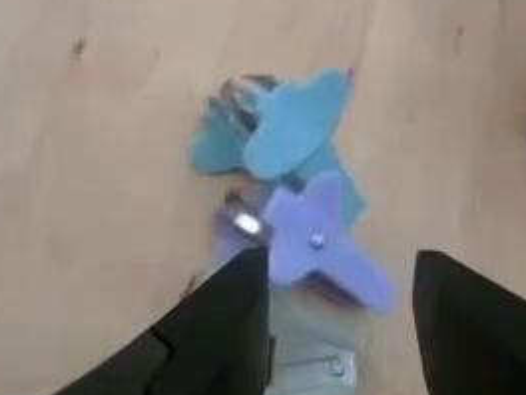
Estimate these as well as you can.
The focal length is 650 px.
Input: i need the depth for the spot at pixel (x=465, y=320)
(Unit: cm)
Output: About 8.3 cm.
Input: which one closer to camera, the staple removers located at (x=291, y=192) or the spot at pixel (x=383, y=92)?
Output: The staple removers located at (x=291, y=192).
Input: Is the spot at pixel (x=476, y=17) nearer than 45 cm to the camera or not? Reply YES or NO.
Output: YES.
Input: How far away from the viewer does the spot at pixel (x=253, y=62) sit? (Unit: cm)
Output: About 21.4 cm.
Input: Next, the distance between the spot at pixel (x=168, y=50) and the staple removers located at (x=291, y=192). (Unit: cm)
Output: About 7.5 cm.
